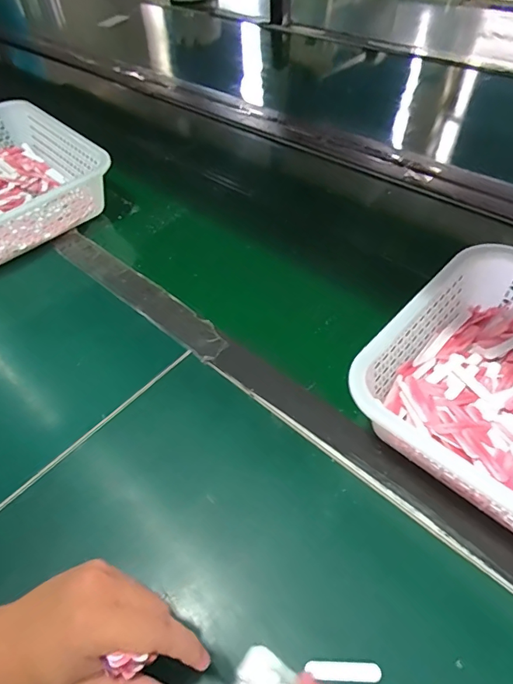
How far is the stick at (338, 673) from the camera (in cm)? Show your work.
Edges: (304, 670), (382, 673)
Actual size ≈ 5.4 cm
Size in pixels = √((382 − 304)² + (673 − 670)²) = 78 px
Focal length ≈ 450 px
Depth = focal length × actual size / size in pixels = 450 × 5.4 / 78 = 31.2 cm
